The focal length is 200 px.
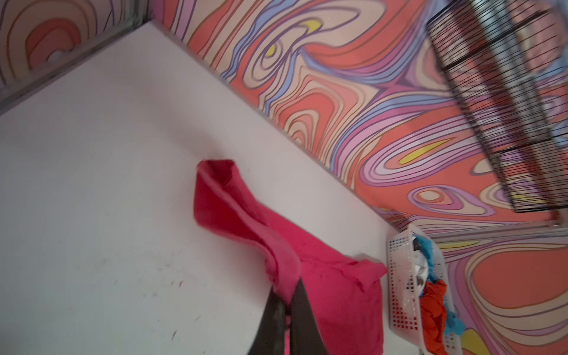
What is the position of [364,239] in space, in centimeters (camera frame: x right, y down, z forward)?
(26.9, 20.6, 67.6)

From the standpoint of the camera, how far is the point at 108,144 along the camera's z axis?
12.68 inches

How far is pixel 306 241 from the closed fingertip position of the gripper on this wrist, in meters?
0.406

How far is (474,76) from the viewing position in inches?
16.02

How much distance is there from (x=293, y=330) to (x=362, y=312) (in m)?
0.577

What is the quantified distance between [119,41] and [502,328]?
48.15 inches

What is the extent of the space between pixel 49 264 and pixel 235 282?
0.253 meters

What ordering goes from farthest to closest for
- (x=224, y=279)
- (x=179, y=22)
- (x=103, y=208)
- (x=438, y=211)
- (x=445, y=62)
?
(x=438, y=211)
(x=179, y=22)
(x=445, y=62)
(x=224, y=279)
(x=103, y=208)

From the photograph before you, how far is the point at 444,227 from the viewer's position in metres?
0.802

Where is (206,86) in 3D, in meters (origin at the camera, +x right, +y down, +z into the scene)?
(-0.190, -0.199, 0.480)

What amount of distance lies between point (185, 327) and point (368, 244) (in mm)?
572

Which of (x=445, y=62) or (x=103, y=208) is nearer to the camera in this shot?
(x=103, y=208)

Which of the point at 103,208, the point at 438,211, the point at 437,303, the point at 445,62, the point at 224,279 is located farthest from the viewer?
the point at 438,211

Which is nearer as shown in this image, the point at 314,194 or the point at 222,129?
the point at 222,129

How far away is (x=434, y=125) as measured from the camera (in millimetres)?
513

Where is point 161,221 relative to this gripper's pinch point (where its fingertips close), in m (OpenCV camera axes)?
(-0.207, 0.022, 0.238)

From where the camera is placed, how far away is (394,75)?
17.70 inches

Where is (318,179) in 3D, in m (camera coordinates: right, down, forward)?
(0.105, 0.015, 0.628)

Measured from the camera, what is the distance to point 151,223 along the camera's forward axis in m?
0.323

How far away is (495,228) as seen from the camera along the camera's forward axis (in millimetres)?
722

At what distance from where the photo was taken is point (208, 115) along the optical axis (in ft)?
1.496

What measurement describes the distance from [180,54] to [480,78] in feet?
2.124

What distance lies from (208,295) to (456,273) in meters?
0.906

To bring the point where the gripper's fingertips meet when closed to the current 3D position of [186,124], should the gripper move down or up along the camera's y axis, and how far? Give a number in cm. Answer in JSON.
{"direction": "up", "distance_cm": 14.9}

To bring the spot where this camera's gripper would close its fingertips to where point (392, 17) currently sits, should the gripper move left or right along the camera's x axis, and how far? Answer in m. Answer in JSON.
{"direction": "right", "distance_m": 0.203}

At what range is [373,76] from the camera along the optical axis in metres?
0.460
